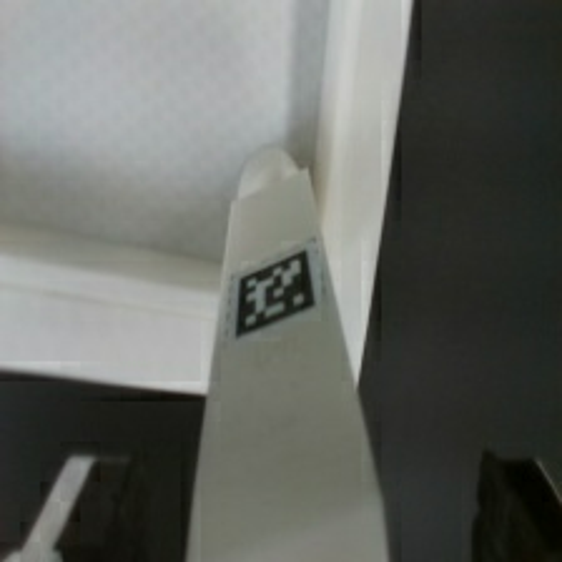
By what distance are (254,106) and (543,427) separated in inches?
8.27

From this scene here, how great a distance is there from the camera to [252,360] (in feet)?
0.294

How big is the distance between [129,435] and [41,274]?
62mm

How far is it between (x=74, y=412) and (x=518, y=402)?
248 mm

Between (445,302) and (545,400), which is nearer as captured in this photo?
(445,302)

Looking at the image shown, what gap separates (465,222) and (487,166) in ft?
0.063

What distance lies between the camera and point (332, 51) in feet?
0.520

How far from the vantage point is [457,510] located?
0.811 ft

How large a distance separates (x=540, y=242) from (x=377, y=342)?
3.85 inches

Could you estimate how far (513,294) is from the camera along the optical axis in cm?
22.6

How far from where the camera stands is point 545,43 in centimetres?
20.2

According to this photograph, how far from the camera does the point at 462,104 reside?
0.200 meters

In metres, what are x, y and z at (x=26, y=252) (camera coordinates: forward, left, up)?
(0.175, 0.114, 0.006)

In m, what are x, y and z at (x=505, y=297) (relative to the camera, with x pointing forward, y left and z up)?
(0.225, -0.125, -0.007)

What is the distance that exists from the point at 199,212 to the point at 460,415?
164 mm

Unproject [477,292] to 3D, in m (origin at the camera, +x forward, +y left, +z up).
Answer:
(0.221, -0.107, -0.005)

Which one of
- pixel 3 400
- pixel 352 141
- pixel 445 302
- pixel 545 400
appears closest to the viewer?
pixel 352 141

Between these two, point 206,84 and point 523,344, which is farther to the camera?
point 523,344

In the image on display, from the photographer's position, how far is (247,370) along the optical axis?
0.088 meters

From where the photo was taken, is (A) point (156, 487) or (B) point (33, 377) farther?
(A) point (156, 487)

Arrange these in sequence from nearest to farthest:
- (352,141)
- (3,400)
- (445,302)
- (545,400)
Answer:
(352,141) < (3,400) < (445,302) < (545,400)

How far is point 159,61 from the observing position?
0.567ft

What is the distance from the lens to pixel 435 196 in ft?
0.678
